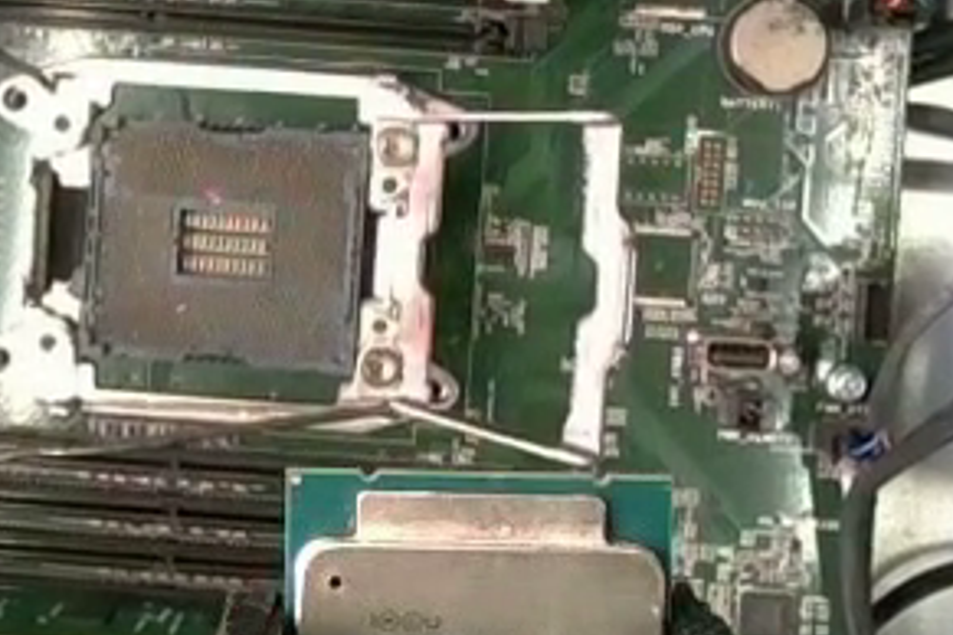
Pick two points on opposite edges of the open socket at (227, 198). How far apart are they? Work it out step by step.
True size ≈ 7.4 cm
Edge pixels: (213, 416), (236, 70)
Size in the image = √((236 - 213)² + (416 - 70)²) = 347 px
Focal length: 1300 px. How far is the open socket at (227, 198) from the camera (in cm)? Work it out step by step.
Distance = focal length · true size / size in the image = 1300 · 7.4 / 347 = 27.7 cm
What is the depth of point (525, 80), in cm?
27.8
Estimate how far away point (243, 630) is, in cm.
14.1
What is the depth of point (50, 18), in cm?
27.8
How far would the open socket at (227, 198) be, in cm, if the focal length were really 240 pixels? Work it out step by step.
Distance = focal length · true size / size in the image = 240 · 7.4 / 347 = 5.1 cm
